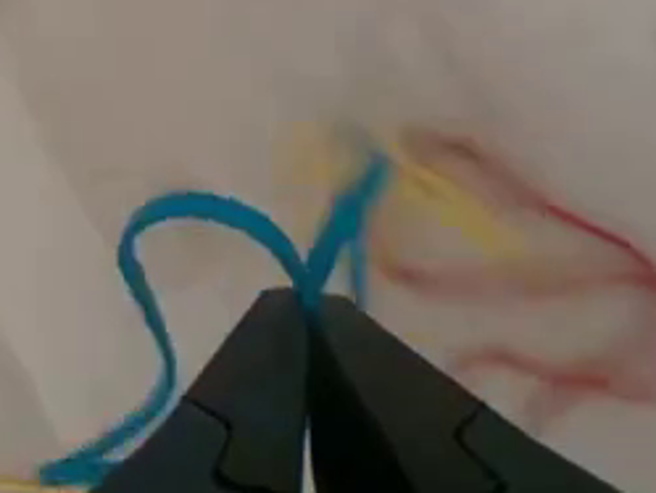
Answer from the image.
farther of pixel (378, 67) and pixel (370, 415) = pixel (378, 67)
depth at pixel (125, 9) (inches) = 9.0
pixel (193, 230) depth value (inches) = 9.3
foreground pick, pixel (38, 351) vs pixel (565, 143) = pixel (565, 143)
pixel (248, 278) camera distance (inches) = 9.3
